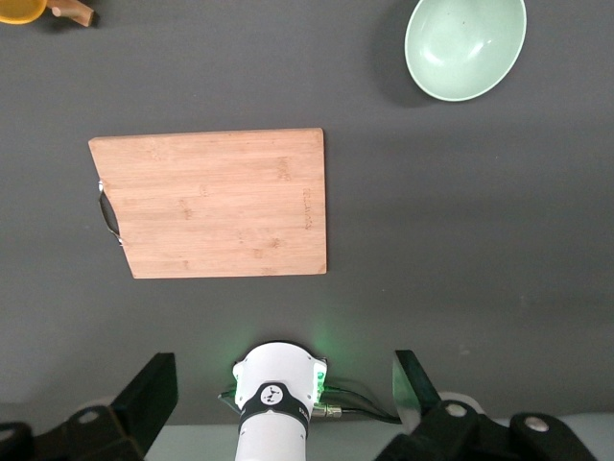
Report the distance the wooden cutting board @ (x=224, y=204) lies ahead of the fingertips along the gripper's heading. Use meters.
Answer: Approximately 0.405 meters
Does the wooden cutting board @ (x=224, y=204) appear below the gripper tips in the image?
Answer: No
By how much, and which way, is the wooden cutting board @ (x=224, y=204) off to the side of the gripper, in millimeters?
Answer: Left by 119 millimeters
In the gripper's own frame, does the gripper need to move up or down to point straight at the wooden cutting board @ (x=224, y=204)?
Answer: Up
